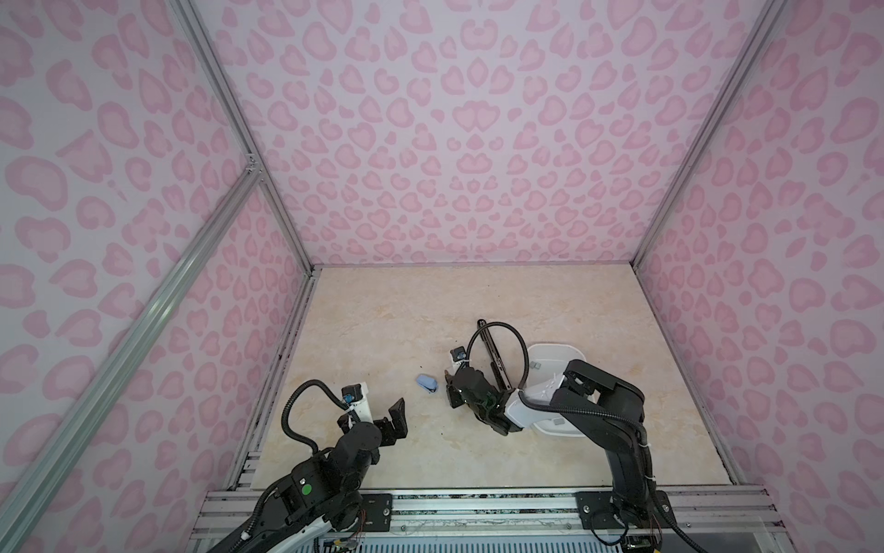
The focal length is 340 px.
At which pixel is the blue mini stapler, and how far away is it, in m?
(430, 384), 0.915 m
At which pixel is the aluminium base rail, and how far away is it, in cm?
(724, 513), 74.8 cm
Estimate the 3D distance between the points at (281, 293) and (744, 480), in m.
1.367
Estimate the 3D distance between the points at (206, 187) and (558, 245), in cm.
102.5
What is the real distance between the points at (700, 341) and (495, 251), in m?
0.670
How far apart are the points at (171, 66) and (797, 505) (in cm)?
154.8
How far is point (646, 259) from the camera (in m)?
1.218
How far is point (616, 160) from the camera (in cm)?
97.6
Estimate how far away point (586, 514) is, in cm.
74.0
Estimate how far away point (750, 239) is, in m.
0.806
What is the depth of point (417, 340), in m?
1.038
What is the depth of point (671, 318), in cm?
109.8
